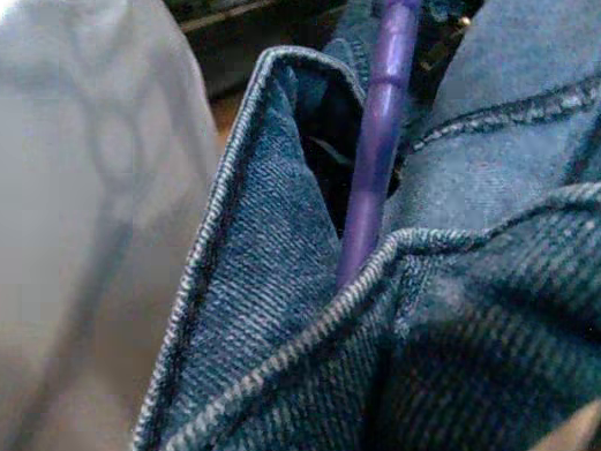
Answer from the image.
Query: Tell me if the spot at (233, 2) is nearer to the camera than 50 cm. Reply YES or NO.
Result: NO
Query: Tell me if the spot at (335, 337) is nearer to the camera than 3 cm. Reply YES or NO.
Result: NO
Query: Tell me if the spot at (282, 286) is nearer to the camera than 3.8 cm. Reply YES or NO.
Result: NO
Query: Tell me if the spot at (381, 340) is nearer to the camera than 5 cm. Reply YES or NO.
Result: NO
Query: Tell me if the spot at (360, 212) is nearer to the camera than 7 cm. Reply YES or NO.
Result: NO
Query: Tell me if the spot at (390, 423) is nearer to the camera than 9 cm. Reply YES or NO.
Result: YES
